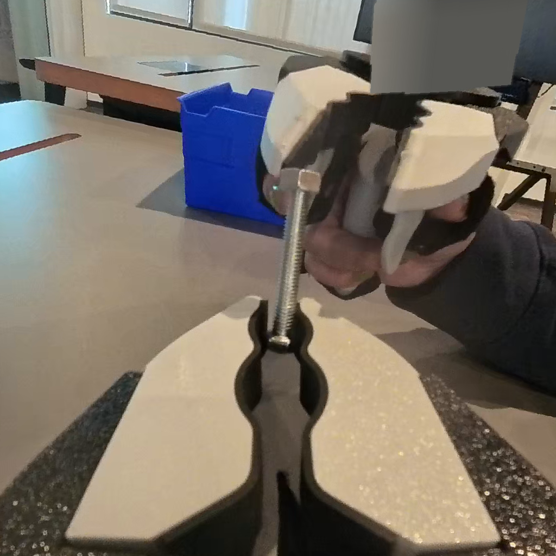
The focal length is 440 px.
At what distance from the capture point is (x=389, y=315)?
350mm

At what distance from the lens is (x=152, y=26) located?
3.876m

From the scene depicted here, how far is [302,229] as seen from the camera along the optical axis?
0.376 feet

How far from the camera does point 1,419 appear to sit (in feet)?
0.644

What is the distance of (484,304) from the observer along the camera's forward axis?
270 mm

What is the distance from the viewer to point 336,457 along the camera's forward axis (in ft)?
0.239

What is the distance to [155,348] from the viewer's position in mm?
262
